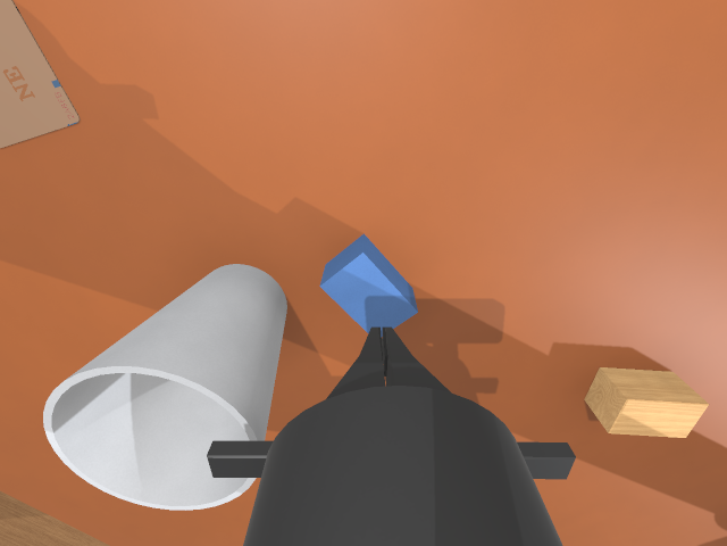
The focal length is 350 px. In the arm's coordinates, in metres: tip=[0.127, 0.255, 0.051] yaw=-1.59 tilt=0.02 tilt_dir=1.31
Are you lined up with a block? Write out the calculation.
Block: pixel (368, 287)
Going straight down, the gripper lands at: (379, 300)
Offset right in the image ≈ -0.007 m
Offset up in the image ≈ 0.008 m
Image right, in the arm's axes = (cos(yaw), sin(yaw)) = (cos(-1.59), sin(-1.59)) = (-0.019, -1.000)
Image up, in the arm's axes = (-sin(yaw), cos(yaw)) = (1.000, -0.019)
Move = offset right × image right + offset up × image up = -0.007 × (-0.019, -1.000) + 0.008 × (1.000, -0.019) = (0.008, 0.007) m
Target = tip + move = (0.127, 0.255) + (0.008, 0.007) = (0.135, 0.262) m
Distance to move = √(0.008² + 0.007²) = 0.011 m
Lined up (within 0.02 m)? 0.011 < 0.02, so yes
